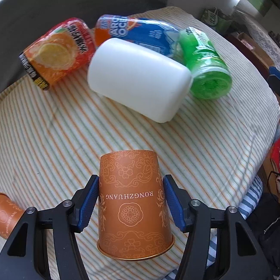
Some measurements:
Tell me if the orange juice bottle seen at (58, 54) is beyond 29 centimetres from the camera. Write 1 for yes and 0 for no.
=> 0
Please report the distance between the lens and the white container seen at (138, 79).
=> Close to 11.1 centimetres.
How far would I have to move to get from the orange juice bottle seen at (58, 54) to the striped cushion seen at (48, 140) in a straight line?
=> Estimated: 11.7 centimetres.
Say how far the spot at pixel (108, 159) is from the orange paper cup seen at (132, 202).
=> About 3.8 centimetres.
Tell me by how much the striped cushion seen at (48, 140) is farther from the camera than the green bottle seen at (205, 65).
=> Close to 2.5 centimetres.
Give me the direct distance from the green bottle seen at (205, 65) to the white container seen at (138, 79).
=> approx 9.1 centimetres
